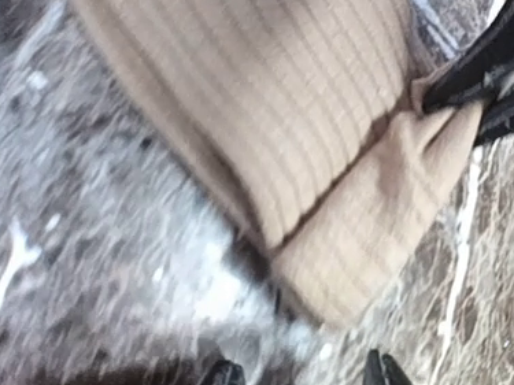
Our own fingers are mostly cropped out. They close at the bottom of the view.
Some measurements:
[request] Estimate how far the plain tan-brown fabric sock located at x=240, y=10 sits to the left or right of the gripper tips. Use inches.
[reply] Left by 0.6 inches.
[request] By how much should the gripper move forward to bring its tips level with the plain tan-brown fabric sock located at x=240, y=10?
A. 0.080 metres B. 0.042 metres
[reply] B
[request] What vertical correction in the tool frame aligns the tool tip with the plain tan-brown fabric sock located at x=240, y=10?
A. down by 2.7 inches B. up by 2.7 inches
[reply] B
